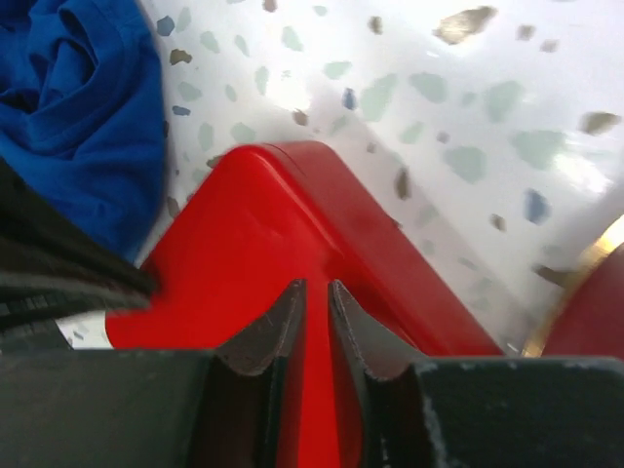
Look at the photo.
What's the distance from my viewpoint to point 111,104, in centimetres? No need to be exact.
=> 25 cm
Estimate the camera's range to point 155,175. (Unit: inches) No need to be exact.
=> 10 in
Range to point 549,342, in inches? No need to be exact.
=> 7 in
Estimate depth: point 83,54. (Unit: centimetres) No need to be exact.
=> 24 cm
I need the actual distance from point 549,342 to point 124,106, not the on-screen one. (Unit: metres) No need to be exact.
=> 0.28 m
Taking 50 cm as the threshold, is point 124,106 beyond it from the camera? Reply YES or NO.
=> NO
